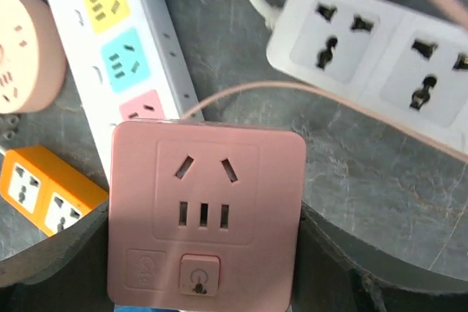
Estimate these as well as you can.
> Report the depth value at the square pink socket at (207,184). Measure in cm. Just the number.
11.3
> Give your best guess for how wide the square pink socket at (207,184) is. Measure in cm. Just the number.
5.7
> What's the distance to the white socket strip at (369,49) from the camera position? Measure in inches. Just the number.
7.2
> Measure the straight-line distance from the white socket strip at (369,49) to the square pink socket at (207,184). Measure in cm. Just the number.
12.1
